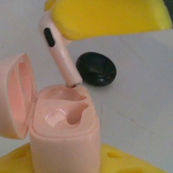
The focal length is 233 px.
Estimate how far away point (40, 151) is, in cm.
6.1
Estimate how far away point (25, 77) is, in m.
0.09
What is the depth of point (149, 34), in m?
0.42
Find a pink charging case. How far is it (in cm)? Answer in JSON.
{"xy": [66, 150], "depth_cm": 5.8}
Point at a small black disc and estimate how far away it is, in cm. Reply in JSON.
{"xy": [95, 68], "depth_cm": 26.4}
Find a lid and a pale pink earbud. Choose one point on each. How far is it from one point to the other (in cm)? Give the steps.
Lid: pixel (1, 103), depth: about 6.3 cm
Pale pink earbud: pixel (58, 49), depth: about 8.6 cm
Offset in the image plane: about 2.2 cm
Depth offset = 8.6 - 6.3 = 2.3 cm
Total distance = sqrt(offset in the image plane^2 + depth offset^2) = sqrt(2.2^2 + 2.3^2) = 3.2 cm
